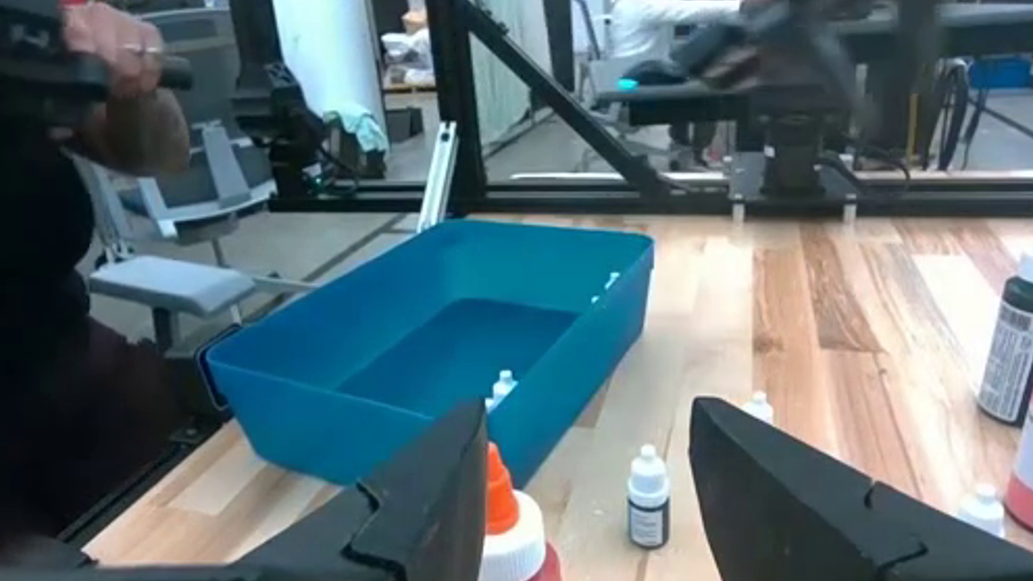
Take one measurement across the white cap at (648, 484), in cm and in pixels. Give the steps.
Real size ≈ 2.7 cm
Edges: (648, 444), (648, 507)
Size in the image = 507 − 444 = 63 px
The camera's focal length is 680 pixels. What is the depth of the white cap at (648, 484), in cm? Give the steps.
Distance = focal length × real size / size in the image = 680 × 2.7 / 63 = 29.1 cm
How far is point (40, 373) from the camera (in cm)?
45.9
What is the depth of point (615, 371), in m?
0.45
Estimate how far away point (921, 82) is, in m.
0.33
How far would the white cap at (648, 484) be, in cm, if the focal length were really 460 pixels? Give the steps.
Distance = focal length × real size / size in the image = 460 × 2.7 / 63 = 19.7 cm
